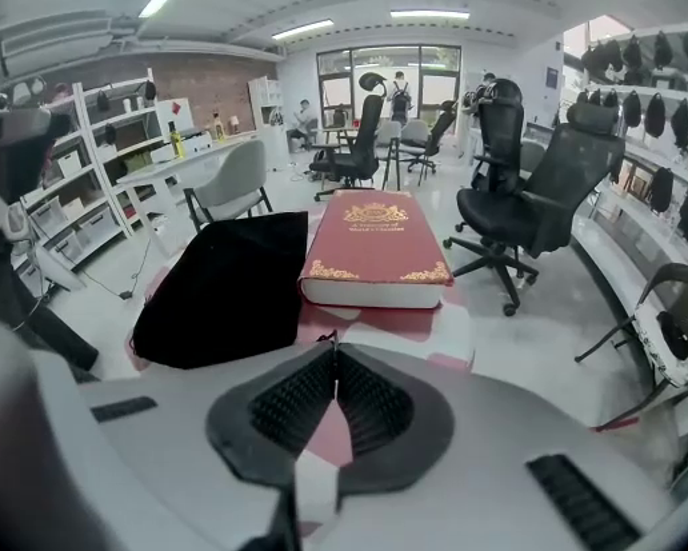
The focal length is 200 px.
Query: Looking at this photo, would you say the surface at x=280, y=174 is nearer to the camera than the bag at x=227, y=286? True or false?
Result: False.
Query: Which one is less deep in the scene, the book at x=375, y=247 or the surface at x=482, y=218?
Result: The book at x=375, y=247.
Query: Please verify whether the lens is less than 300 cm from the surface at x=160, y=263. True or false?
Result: True.
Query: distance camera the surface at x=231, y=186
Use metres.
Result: Approximately 0.855 m.
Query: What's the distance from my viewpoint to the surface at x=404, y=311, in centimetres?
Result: Approximately 24.0 cm.
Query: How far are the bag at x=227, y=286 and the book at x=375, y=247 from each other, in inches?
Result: Approximately 8.4 in.
